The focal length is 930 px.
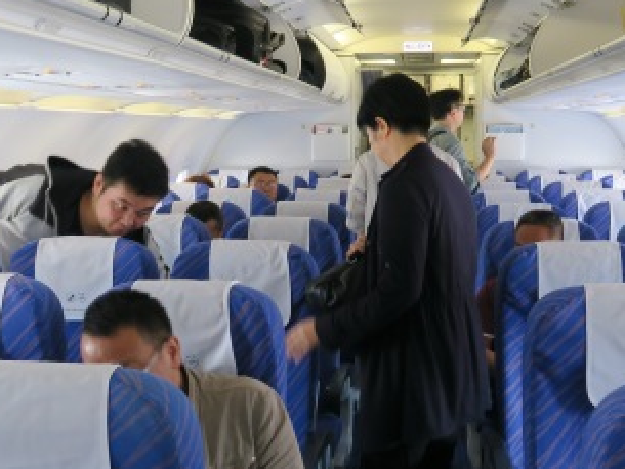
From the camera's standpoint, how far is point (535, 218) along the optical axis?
14.8 ft

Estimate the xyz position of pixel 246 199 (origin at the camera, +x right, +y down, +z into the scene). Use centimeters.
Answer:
(-57, -30, 812)

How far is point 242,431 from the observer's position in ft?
7.71

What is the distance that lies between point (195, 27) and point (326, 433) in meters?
4.62

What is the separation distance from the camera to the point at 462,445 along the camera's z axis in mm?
5366

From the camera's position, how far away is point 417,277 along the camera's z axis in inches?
109

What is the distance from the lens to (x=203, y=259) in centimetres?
409

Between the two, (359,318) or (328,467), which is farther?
(328,467)

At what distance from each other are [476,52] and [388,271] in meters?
13.7

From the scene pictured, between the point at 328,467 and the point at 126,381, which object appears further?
the point at 328,467

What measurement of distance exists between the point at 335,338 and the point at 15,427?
1.33 metres

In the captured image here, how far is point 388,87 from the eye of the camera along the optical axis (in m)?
2.97

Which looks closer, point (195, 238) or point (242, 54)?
point (195, 238)

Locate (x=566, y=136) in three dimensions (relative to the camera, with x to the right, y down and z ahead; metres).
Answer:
(4.65, -1.80, 16.79)

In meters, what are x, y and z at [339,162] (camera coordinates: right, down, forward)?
(0.50, -1.34, 17.31)

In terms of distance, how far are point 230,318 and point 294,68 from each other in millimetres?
9016

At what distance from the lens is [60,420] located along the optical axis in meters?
1.69

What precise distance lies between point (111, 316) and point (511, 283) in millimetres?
1815

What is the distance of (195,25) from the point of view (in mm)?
7174

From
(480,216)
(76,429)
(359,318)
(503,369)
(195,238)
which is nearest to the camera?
(76,429)

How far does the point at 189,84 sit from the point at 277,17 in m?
2.55

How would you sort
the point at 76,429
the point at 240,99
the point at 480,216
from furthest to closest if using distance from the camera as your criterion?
the point at 240,99 > the point at 480,216 > the point at 76,429

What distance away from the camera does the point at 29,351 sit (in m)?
2.88
